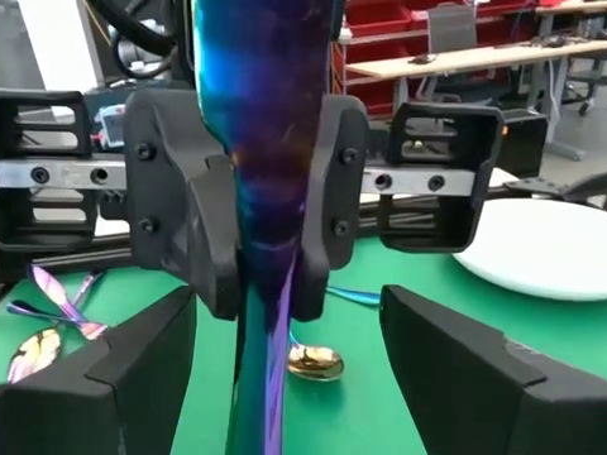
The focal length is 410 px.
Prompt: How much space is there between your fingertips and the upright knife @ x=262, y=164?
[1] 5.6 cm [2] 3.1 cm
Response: [1]

